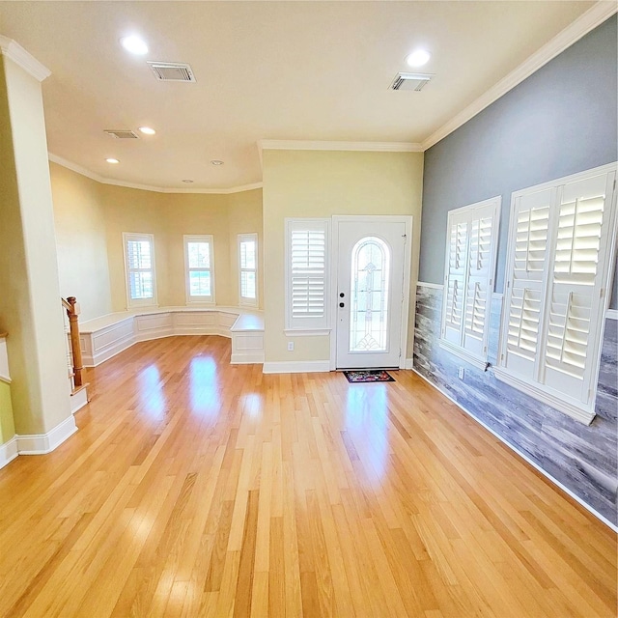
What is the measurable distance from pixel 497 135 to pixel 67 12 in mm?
3143

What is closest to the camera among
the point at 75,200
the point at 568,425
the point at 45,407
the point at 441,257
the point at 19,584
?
the point at 19,584

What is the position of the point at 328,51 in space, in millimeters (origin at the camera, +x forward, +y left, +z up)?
(2150, -136, 1768)

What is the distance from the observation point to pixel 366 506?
1.91 meters

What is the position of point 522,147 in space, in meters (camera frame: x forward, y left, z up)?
(2.40, -1.64, 1.24)

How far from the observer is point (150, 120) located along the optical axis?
319 cm

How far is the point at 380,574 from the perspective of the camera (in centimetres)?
149

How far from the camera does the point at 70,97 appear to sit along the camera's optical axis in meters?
2.74

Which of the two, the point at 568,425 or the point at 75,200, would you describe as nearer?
the point at 568,425

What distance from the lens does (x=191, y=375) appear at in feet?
13.7

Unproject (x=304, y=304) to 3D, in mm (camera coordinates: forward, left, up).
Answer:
(4113, 57, 57)

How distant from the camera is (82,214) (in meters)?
5.00

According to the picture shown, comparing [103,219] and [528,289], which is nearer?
[528,289]

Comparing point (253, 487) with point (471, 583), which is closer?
point (471, 583)

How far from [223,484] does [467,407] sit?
7.76 feet

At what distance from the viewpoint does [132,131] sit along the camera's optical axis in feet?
11.5

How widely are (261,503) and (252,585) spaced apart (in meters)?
0.50

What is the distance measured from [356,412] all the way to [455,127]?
310 centimetres

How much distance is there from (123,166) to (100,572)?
16.9ft

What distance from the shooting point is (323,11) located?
1809 millimetres

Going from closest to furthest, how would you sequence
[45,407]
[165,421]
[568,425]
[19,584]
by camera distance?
[19,584] → [568,425] → [45,407] → [165,421]

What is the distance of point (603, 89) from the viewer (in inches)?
71.8

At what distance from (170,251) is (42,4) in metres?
4.86
